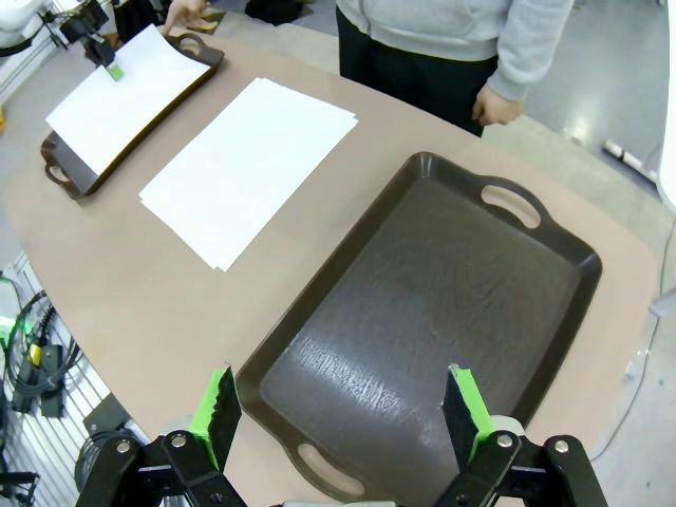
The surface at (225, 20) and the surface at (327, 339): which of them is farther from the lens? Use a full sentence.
Between the surface at (225, 20) and the surface at (327, 339), the more distant from the lens is the surface at (225, 20).
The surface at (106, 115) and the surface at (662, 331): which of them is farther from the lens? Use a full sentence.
Between the surface at (106, 115) and the surface at (662, 331), the more distant from the lens is the surface at (662, 331).
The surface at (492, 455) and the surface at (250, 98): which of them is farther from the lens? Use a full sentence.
Between the surface at (492, 455) and the surface at (250, 98), the more distant from the lens is the surface at (250, 98).
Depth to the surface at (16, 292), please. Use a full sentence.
The estimated depth of the surface at (16, 292) from the camera is 67 cm.
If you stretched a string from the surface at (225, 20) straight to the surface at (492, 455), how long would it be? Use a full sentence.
The surface at (492, 455) lies at a distance from the surface at (225, 20) of about 293 cm.
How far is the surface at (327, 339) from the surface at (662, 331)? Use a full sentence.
Between the surface at (327, 339) and the surface at (662, 331), the distance is 159 cm.
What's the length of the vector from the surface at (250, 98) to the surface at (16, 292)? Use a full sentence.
As the crow flies, the surface at (250, 98) to the surface at (16, 292) is 72 cm.
